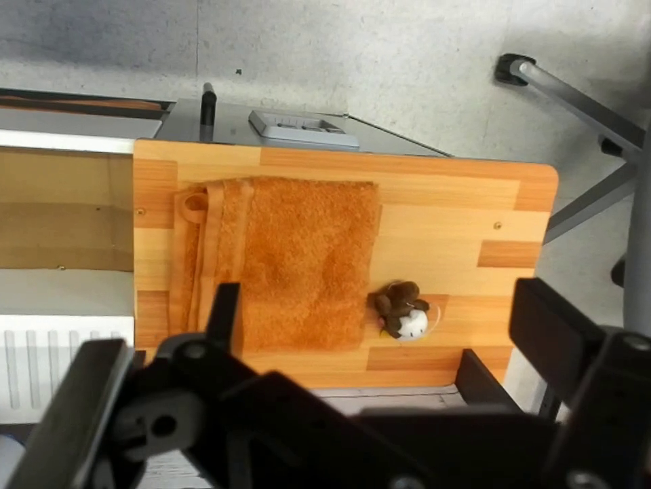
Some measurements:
point-to-point distance the counter @ column 447, row 237–the brown-and-white toy @ column 403, row 309 (mm) = 82
the folded orange cloth @ column 305, row 265 range from camera (mm) = 461
which farther the brown-and-white toy @ column 403, row 309 vs pixel column 622, row 435 = brown-and-white toy @ column 403, row 309
depth to the counter @ column 447, row 237 (mm) = 490
pixel column 155, row 240 vs pixel column 636, row 346 depth delta (mm) = 314
